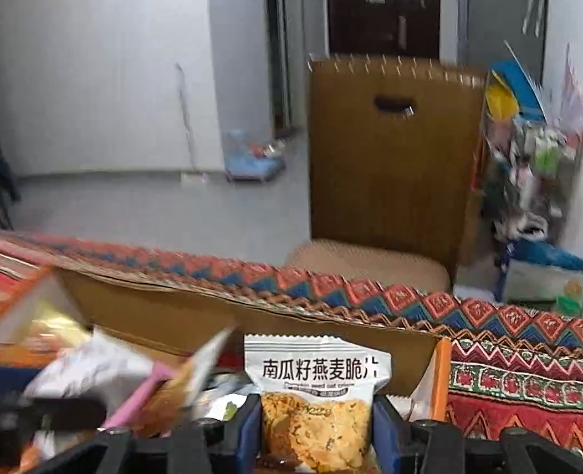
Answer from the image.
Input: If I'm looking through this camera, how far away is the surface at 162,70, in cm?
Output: about 248 centimeters
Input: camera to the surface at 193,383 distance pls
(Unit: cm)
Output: about 23 centimeters
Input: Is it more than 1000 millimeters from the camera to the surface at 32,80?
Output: yes
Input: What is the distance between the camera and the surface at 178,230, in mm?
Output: about 2167 millimeters
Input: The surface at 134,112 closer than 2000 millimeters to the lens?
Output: no
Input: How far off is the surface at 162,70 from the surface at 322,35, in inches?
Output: about 86 inches
